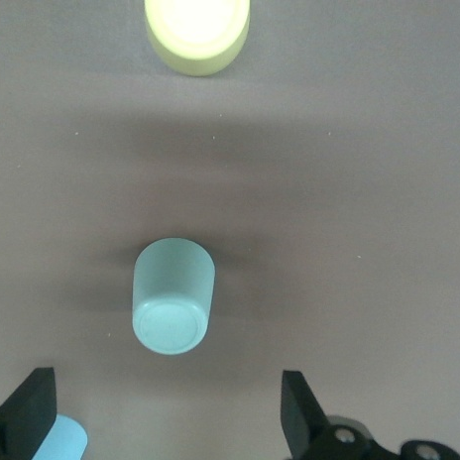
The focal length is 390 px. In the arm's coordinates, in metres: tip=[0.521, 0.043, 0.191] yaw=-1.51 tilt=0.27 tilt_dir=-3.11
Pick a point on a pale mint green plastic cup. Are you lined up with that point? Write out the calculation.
Pale mint green plastic cup: pixel (173, 272)
Spot straight below the gripper: (184, 225)
Gap right in the image: about -0.007 m
Gap up in the image: about -0.021 m
Image right, in the arm's axes = (cos(yaw), sin(yaw)) = (cos(-1.51), sin(-1.51)) = (0.061, -0.998)
Image up, in the arm's axes = (-sin(yaw), cos(yaw)) = (0.998, 0.061)
Move = gap right * image right + gap up * image up = -0.007 * (0.061, -0.998) + (-0.021) * (0.998, 0.061) = (-0.021, 0.006) m
Goal = tip + move = (0.521, 0.043) + (-0.021, 0.006) = (0.500, 0.049) m
Distance to move = sqrt((-0.021)^2 + 0.006^2) = 0.022 m
Lined up (within 0.02 m)? 0.022 >= 0.02, so no
